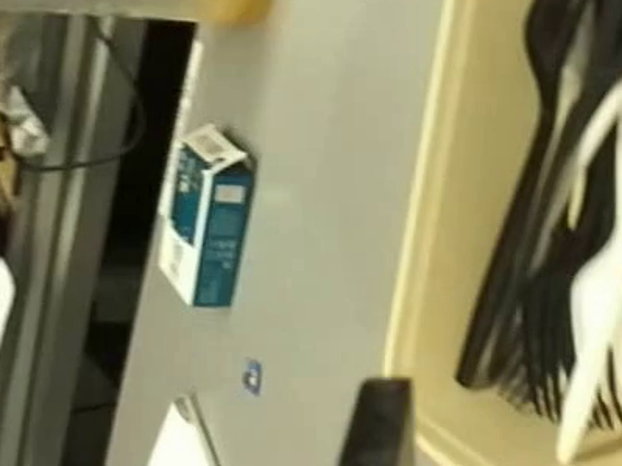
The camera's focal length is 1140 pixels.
Q1. Looking at this photo, what's the depth of the surface at (494,458)? Tell me briefly.
A1. The range from the camera to the surface at (494,458) is 0.393 metres.

Q2. Quick check: how far is the surface at (262,178) from the surface at (50,134)? Tell me briefly.
A2. The distance of the surface at (262,178) from the surface at (50,134) is about 0.373 metres.

Q3. Where along the depth axis is the surface at (519,376), counting from the camera? Tell me briefly.
A3. From the lens, the surface at (519,376) is about 0.421 metres away.

